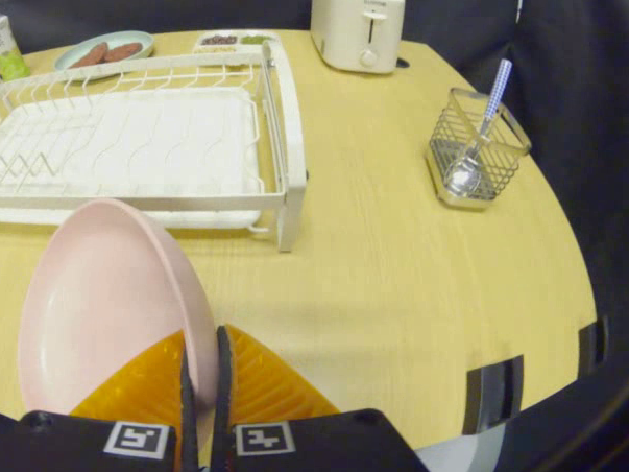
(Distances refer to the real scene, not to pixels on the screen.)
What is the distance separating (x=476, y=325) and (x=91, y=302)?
1.019 feet

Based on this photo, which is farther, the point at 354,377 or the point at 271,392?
the point at 354,377

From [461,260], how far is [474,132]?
0.462 feet

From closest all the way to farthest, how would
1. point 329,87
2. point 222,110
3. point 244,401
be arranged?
point 244,401, point 222,110, point 329,87

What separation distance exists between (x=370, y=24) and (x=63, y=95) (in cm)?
51.7

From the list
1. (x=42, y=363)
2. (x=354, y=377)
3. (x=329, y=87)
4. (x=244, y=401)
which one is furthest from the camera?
(x=329, y=87)

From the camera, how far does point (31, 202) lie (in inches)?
7.57

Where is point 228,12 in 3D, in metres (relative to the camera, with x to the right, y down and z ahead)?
(-0.154, -0.596, 0.601)

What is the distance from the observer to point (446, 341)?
25.7 cm

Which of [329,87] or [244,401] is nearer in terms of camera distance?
[244,401]

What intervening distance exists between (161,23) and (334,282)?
781 millimetres

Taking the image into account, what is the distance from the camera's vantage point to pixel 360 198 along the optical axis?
0.346 m

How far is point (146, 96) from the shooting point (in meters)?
0.380

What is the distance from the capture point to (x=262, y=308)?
0.252 metres

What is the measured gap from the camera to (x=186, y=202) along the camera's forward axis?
221 mm

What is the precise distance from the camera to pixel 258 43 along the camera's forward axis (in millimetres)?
523

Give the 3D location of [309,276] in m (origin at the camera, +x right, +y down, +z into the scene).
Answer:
(-0.003, 0.038, 0.279)

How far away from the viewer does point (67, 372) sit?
0.157 m

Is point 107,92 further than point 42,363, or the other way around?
point 107,92

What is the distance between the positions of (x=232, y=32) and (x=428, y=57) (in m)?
0.433

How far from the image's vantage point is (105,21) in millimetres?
534

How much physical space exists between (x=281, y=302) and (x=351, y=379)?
0.295ft

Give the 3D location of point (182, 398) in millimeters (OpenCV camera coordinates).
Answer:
(-35, 59, 86)
